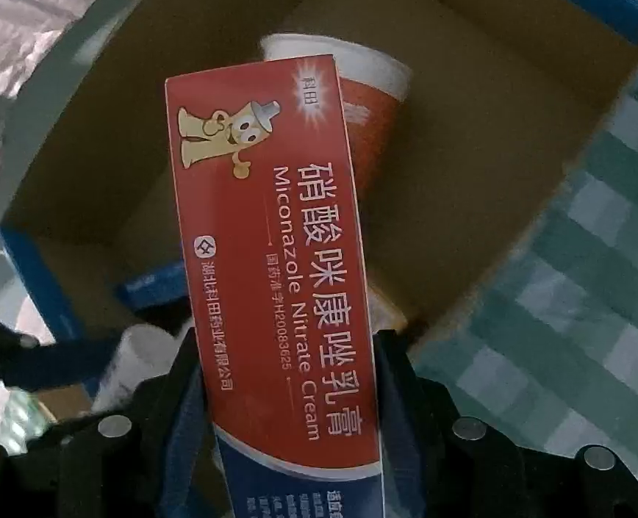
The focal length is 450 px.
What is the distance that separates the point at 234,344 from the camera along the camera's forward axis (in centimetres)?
9.9

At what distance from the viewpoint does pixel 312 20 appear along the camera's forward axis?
0.887 ft

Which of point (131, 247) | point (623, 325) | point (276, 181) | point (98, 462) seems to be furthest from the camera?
point (131, 247)

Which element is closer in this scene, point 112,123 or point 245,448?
point 245,448

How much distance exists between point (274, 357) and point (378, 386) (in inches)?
1.03

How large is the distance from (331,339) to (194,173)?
48 mm

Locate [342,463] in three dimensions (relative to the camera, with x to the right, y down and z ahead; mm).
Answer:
(6, 50, 103)

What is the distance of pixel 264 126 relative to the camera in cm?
9.7

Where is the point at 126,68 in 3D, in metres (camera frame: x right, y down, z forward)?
(-0.105, -0.103, 0.215)

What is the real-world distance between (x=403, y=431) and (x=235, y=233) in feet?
0.180

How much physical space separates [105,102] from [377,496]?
0.758 feet

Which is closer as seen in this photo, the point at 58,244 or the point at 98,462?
the point at 98,462

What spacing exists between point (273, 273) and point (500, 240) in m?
0.165

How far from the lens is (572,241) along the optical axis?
0.222 metres

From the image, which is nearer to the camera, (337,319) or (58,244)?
(337,319)

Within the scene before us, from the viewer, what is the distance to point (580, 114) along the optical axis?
0.700 ft

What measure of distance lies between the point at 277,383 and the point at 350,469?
0.098ft

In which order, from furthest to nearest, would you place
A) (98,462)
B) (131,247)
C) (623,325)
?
(131,247) → (623,325) → (98,462)

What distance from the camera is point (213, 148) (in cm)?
9.7

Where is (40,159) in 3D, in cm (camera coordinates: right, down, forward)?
(-15.7, -5.5, 21.6)

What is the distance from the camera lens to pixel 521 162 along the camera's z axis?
22.4 centimetres

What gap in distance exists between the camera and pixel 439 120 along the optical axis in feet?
0.789

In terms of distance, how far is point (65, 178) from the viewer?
0.236 meters
